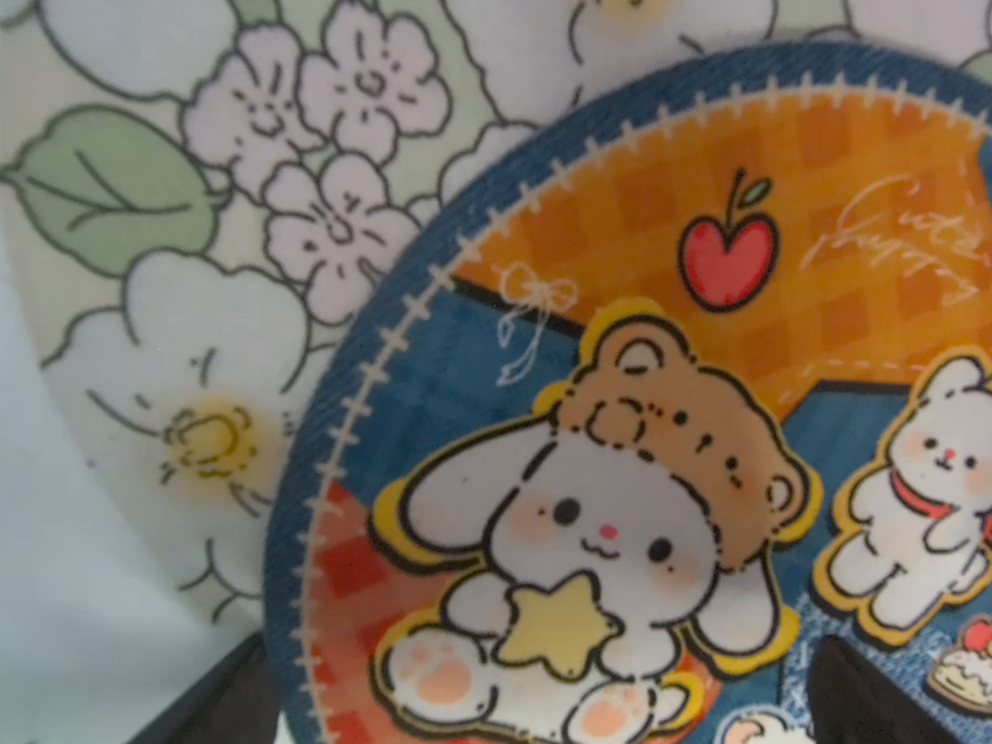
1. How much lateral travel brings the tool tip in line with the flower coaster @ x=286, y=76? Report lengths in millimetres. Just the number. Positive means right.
-34
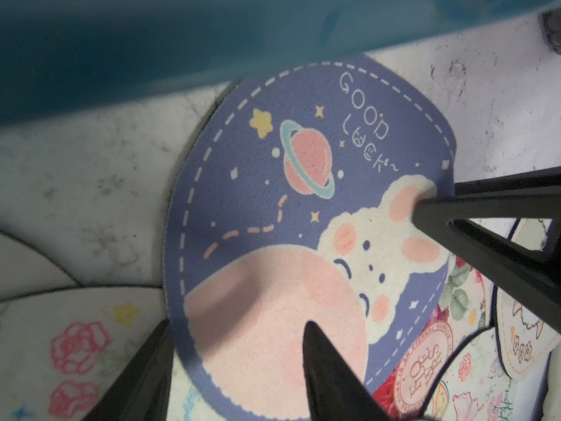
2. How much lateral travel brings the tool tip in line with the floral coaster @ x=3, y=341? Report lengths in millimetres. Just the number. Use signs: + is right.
-73
